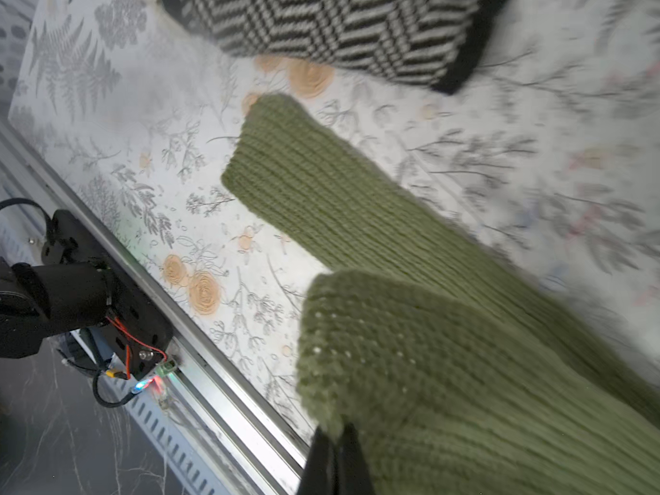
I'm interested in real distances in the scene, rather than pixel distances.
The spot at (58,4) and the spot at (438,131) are 17.0 inches apart.
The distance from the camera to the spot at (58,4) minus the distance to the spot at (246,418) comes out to 2.6 inches.
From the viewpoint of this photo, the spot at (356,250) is 9.3 inches away.
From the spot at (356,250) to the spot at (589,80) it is 6.5 inches.
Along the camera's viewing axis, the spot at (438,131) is 8.5 inches out.
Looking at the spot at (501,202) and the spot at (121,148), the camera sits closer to the spot at (501,202).
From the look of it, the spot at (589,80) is 7.2 inches from the camera.
